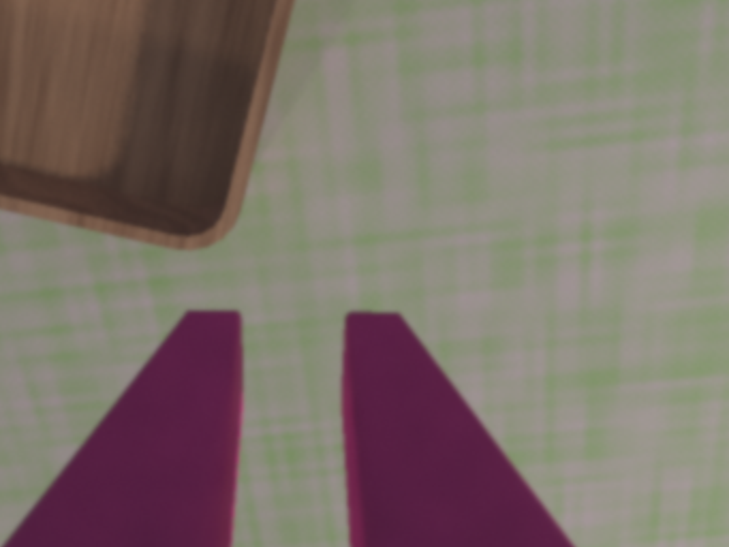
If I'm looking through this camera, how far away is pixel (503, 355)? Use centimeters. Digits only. 22.4
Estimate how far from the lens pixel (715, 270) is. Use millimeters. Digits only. 216
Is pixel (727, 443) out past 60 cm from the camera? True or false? False
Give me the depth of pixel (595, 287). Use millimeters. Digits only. 216
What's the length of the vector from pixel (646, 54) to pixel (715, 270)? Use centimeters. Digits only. 5.7
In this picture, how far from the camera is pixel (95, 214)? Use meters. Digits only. 0.180
